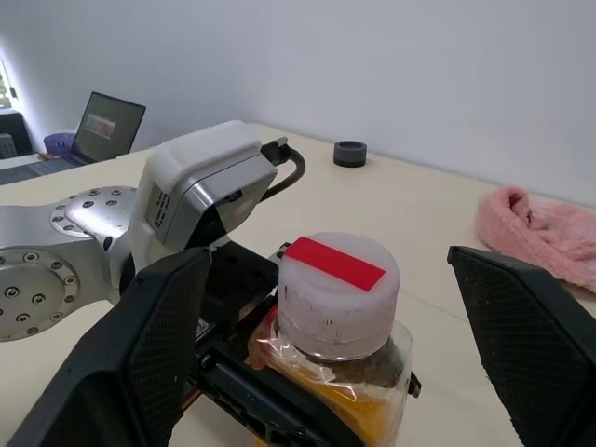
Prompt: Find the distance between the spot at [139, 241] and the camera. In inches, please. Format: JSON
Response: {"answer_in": 5.8}

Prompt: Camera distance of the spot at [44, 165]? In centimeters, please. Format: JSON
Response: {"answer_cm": 101.3}

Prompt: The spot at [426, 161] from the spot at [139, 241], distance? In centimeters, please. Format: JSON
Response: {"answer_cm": 63.5}

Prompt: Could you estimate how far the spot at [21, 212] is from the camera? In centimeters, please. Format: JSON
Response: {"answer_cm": 19.3}

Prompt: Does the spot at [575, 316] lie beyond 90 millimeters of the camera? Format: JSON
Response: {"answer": false}

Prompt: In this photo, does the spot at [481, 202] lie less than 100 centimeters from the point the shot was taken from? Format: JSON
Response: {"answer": true}

